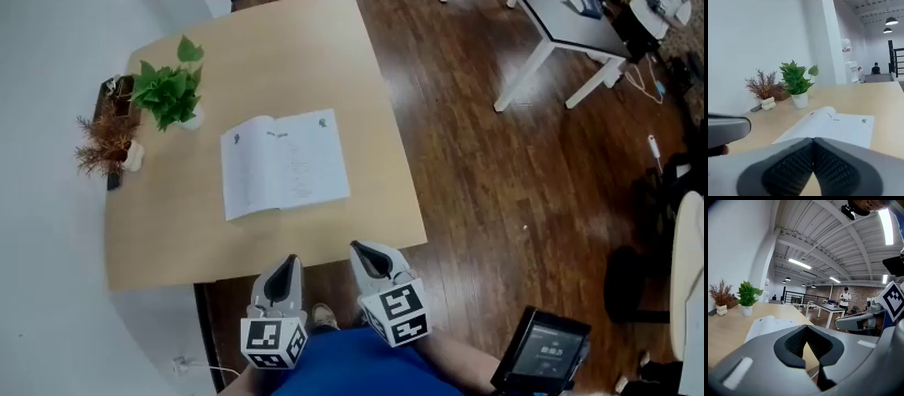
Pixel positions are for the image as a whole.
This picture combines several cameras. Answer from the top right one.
From where the picture was taken, the book at (x=832, y=125) is about 0.471m away.
The camera sees the point at (x=826, y=184) at a depth of 0.094m.
Along the camera's viewing axis, the point at (x=785, y=48) is 1.158m out.
